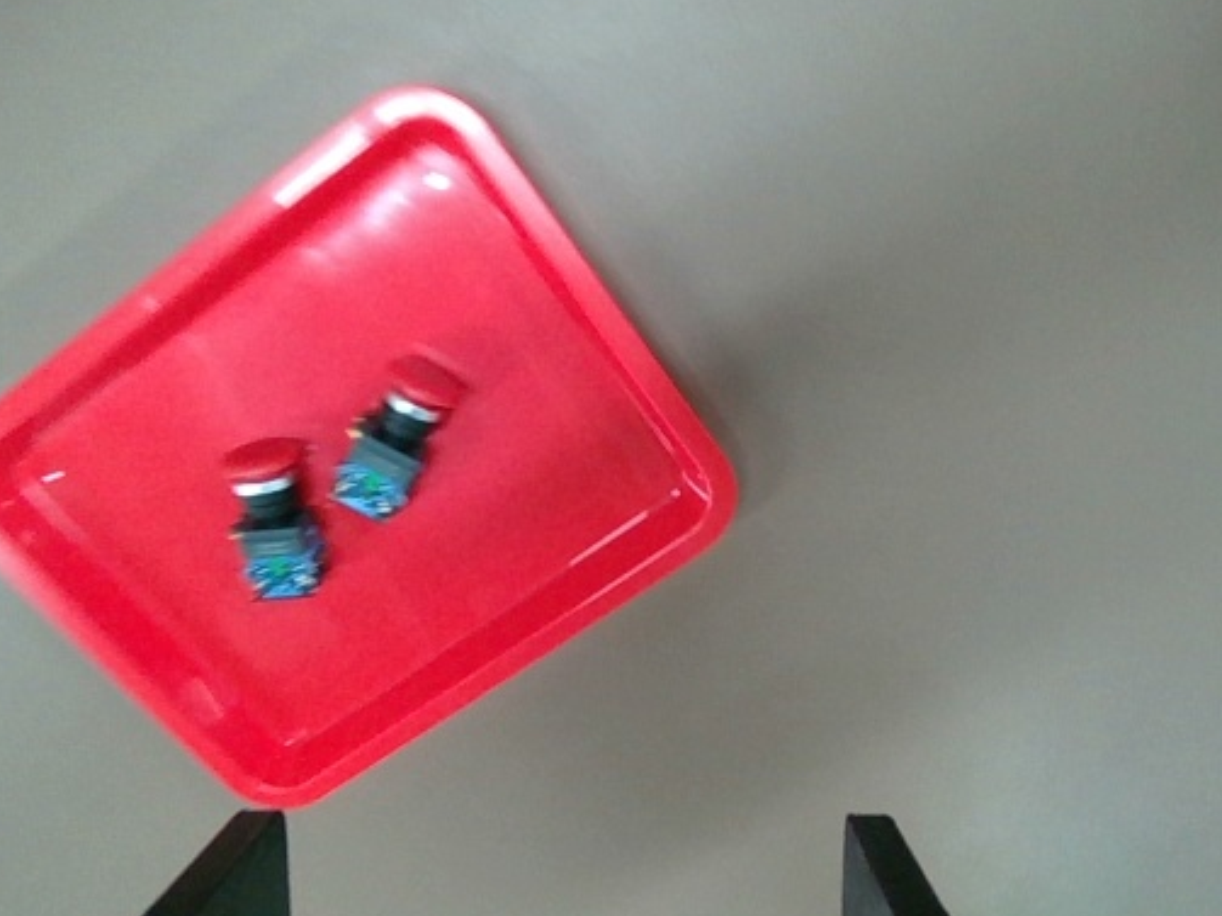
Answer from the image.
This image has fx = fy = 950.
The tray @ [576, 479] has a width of 327 millimeters.
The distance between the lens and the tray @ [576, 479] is 502 millimeters.
